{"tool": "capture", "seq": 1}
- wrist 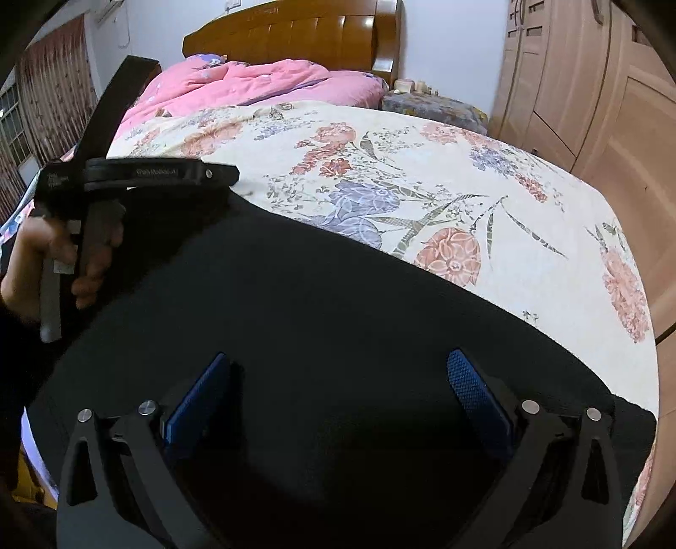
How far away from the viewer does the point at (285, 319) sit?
4.8 inches.
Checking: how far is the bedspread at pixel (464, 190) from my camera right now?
8.2 inches.
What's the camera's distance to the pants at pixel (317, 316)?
4.8 inches.
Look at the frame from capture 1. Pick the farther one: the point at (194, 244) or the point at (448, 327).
The point at (194, 244).
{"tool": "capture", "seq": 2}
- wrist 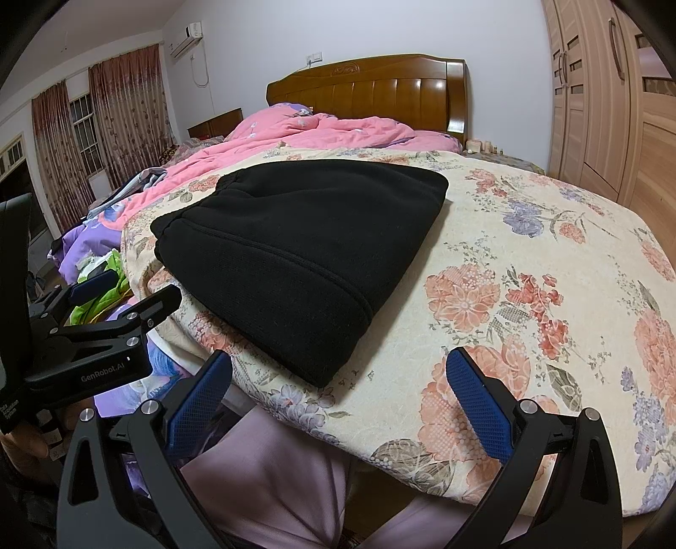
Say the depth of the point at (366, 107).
61.2 inches.
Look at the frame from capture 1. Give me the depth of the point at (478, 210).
7.5 inches.
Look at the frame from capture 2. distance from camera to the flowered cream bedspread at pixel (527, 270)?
7.9 inches.
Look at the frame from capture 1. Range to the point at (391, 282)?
5.1 inches.
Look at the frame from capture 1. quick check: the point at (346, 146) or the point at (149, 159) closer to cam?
The point at (149, 159).
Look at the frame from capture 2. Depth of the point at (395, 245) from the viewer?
7.8 inches.
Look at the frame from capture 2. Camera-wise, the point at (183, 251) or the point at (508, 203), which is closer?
The point at (183, 251).
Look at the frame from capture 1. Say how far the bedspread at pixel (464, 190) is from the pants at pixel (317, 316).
7.1 inches.
